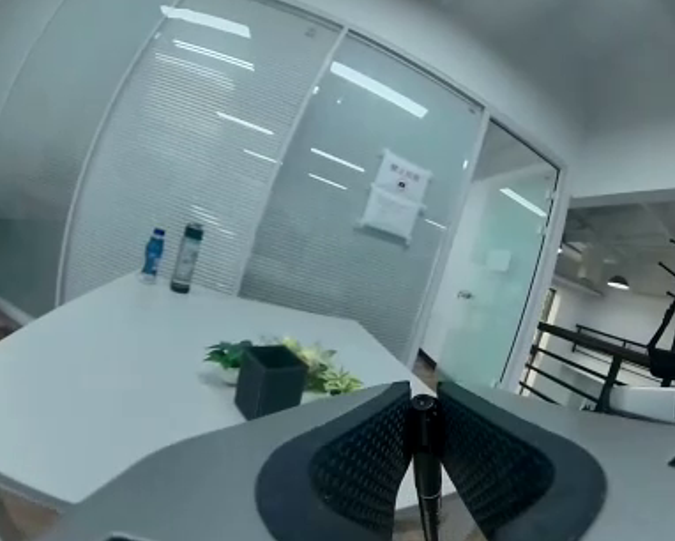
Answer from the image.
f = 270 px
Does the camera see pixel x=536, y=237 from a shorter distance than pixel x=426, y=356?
Yes.
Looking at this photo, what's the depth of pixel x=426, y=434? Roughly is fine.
Around 0.1 metres.
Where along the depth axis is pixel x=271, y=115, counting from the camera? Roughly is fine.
Around 1.4 metres.
